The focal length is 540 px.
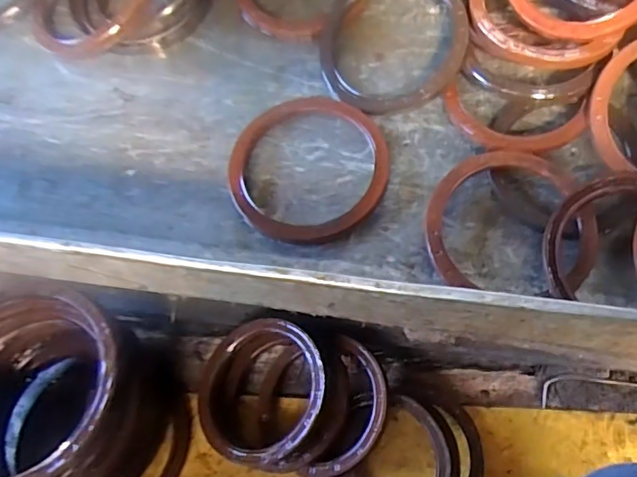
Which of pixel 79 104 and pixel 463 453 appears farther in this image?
pixel 79 104

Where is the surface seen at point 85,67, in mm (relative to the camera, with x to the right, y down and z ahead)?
(-241, -180, 629)

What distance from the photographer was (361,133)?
0.545m

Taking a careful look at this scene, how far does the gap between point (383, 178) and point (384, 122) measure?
6.8 centimetres

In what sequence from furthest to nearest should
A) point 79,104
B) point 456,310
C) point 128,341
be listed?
point 79,104
point 128,341
point 456,310

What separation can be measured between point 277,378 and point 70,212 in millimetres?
261

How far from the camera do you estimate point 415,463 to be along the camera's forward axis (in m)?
0.540

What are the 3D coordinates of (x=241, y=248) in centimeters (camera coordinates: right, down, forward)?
(-6.8, 1.1, 51.6)

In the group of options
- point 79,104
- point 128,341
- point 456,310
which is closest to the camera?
point 456,310

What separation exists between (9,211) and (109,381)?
19.9 centimetres

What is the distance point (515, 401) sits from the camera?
555 mm

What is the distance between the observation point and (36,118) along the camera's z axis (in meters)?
0.605

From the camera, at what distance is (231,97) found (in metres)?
0.591

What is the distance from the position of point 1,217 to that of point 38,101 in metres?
0.133

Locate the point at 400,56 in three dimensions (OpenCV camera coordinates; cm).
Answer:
(9.1, -19.3, 57.9)

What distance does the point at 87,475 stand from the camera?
502 mm

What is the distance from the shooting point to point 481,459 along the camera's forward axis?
0.522 meters

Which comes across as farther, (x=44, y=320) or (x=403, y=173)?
(x=44, y=320)

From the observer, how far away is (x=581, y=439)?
1.700ft

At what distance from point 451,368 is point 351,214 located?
0.695 feet

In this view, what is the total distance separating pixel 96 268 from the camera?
45.8 cm

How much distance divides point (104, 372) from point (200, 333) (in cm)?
14.8

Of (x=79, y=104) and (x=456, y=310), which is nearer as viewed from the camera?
(x=456, y=310)
